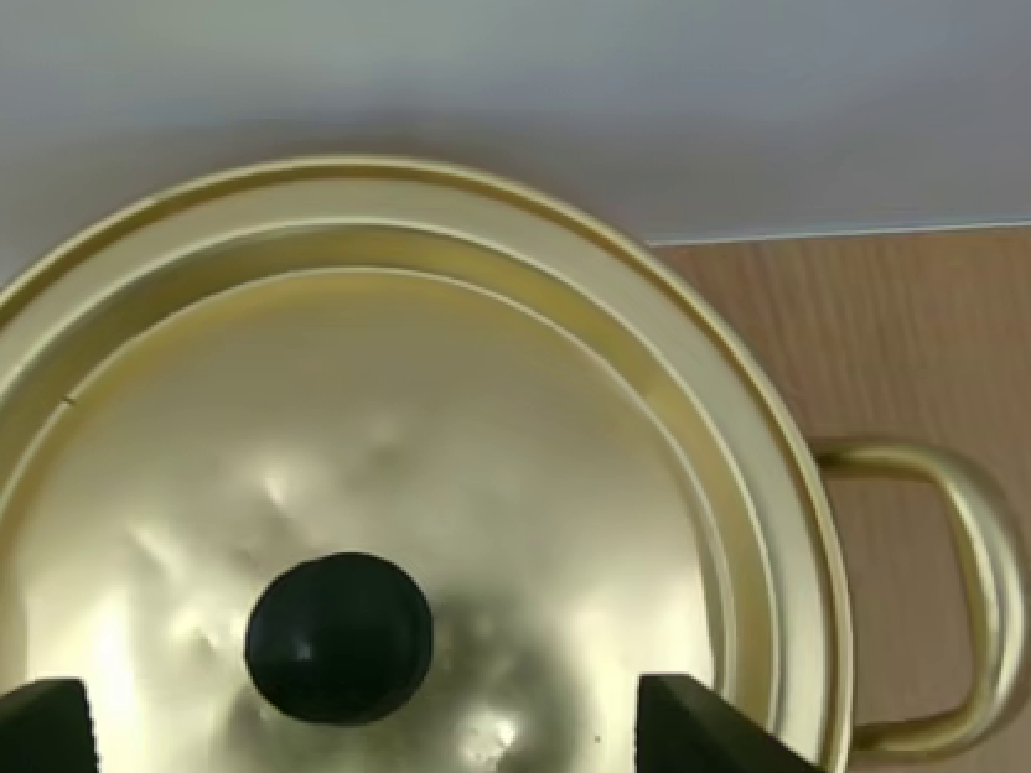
### 4.6 centimetres wide hole, the black knob pass or not
Yes.

### How far into the scene is the lid, counting from the camera?
I'd estimate 16.7 centimetres.

### Depth to the black knob, please.
Estimated at 14.3 centimetres.

